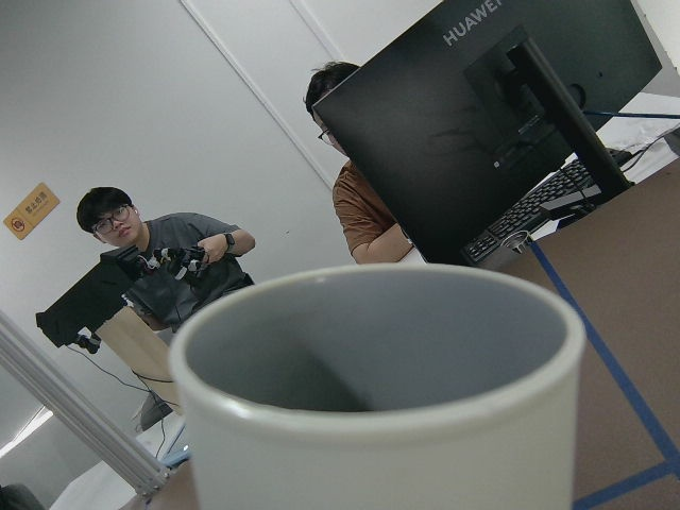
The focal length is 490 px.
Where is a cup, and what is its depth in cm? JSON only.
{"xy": [386, 387], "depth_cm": 14.5}
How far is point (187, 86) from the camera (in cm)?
255.4
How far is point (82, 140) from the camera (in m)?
2.70
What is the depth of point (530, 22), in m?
0.75
